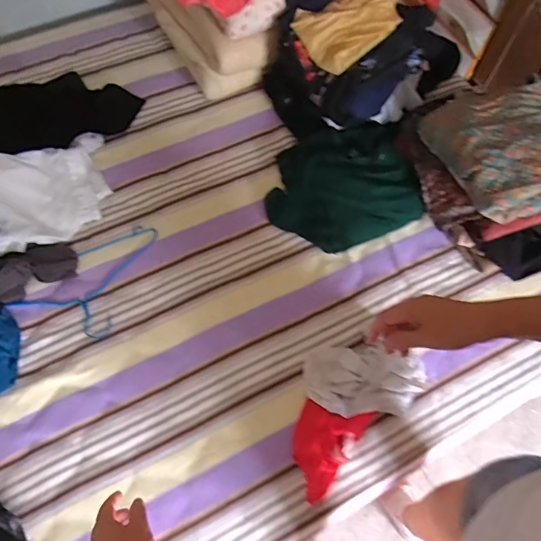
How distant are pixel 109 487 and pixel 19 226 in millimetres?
583

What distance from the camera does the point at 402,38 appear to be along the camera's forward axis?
99.3 centimetres

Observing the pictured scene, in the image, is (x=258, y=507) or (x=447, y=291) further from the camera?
(x=447, y=291)

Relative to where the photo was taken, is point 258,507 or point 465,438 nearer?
point 258,507

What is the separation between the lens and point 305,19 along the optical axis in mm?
1003

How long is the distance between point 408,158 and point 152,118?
0.681 meters

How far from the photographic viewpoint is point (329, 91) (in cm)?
98.8

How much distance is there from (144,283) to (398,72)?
0.757 meters

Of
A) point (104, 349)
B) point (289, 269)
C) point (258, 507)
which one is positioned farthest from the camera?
point (289, 269)

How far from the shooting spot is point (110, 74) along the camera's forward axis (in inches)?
49.04

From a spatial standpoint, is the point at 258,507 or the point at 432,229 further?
the point at 432,229

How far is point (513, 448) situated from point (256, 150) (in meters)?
1.110

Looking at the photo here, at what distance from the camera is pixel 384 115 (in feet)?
3.502

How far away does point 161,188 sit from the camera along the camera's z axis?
107.9cm

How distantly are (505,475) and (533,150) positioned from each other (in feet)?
2.011

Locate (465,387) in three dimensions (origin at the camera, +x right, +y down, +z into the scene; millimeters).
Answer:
(402, 242, 892)

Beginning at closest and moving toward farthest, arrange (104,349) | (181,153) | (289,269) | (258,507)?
(258,507) → (104,349) → (289,269) → (181,153)

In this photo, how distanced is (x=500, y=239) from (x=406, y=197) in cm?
22.0

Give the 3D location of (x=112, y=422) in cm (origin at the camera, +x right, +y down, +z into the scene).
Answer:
(-30.9, 29.7, 84.4)

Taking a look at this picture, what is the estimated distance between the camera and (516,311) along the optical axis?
45.3cm

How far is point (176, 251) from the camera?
1014mm

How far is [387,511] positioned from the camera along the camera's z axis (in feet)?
3.745

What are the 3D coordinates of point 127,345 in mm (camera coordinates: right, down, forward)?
(-296, 155, 898)
